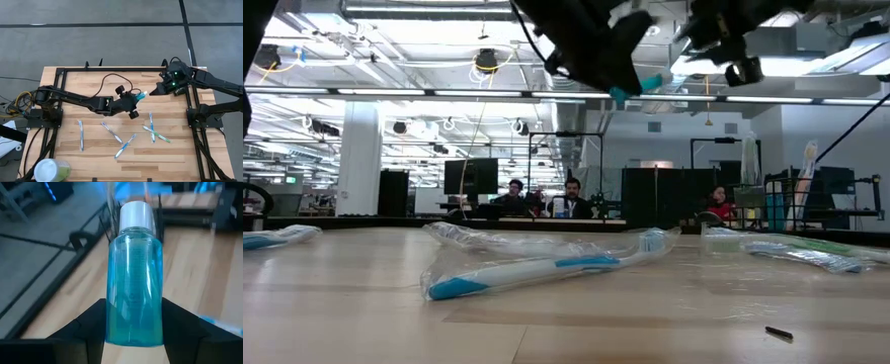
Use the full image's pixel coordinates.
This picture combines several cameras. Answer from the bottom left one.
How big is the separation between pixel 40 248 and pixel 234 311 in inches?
95.14

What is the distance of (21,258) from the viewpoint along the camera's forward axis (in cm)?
222.3

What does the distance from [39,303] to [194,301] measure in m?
0.344

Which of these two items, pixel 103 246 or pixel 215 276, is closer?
pixel 215 276

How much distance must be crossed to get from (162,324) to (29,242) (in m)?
2.819

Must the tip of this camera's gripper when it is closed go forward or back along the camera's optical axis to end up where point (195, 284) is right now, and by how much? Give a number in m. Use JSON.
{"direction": "forward", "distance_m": 0.221}

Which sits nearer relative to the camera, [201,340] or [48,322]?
[201,340]

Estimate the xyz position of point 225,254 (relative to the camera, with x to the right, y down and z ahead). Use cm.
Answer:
(22.6, -4.1, 35.9)

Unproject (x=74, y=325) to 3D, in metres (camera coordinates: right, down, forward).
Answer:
(-0.019, 0.022, 0.067)

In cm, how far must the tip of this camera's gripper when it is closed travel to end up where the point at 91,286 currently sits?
30.3

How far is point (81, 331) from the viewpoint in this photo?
0.063 metres

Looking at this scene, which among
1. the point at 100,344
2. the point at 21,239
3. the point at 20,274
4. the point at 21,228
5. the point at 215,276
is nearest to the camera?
the point at 100,344

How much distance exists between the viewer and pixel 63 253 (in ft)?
6.709

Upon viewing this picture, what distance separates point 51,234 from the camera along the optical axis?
8.052 ft

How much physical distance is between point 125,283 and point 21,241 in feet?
9.730

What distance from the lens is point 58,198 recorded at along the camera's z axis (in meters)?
3.163

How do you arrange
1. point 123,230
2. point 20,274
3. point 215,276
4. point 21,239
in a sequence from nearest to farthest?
1. point 123,230
2. point 215,276
3. point 20,274
4. point 21,239

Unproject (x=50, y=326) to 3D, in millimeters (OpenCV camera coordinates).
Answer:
(-156, 118, 354)

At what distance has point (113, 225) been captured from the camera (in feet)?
1.400

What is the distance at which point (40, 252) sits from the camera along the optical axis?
219.7 cm

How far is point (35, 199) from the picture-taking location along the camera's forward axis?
320.3 centimetres

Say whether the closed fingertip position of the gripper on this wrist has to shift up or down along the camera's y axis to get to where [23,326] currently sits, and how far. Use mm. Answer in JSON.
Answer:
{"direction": "down", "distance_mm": 101}

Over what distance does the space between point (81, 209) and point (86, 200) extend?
1.087ft

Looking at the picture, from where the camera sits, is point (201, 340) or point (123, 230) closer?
point (201, 340)

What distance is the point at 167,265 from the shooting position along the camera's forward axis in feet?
1.251

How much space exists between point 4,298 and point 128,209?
6.988 feet

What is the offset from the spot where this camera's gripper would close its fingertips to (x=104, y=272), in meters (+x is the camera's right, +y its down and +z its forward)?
(-0.050, -0.022, 0.310)
